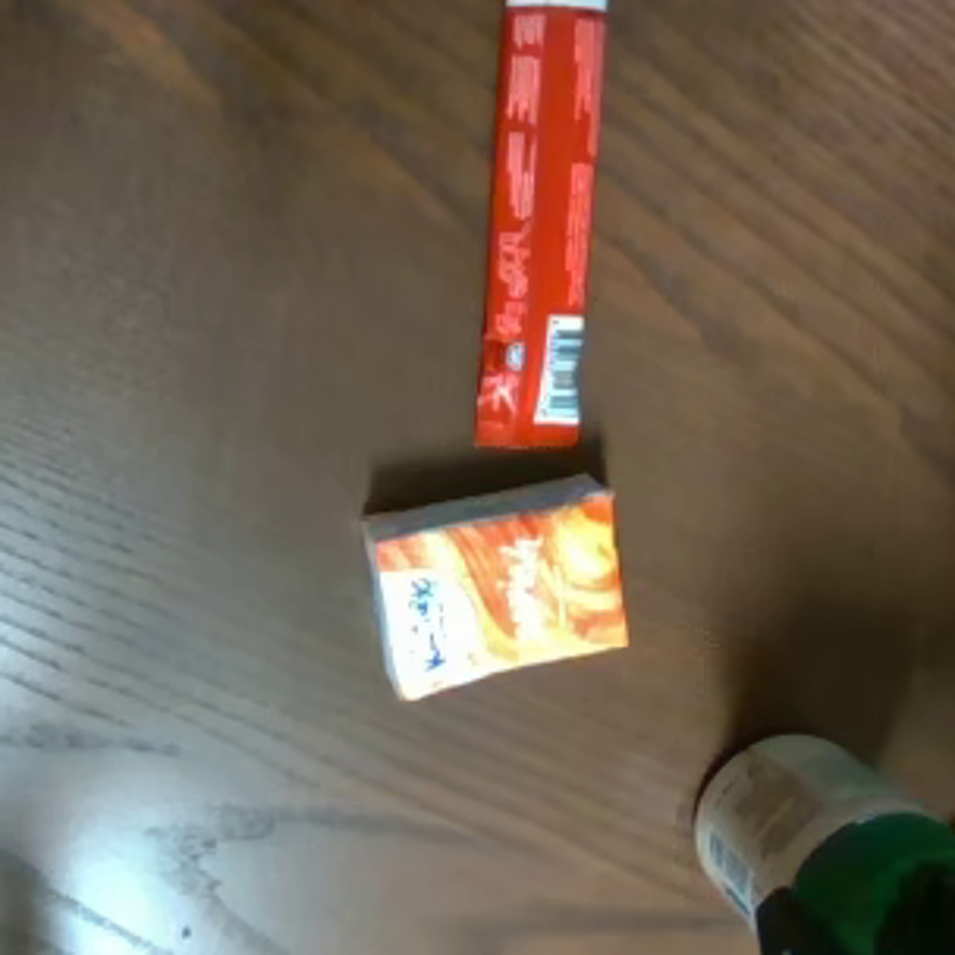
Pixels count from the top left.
Is the small orange box at (501,563) more than 9 centimetres wide, edge to edge? no
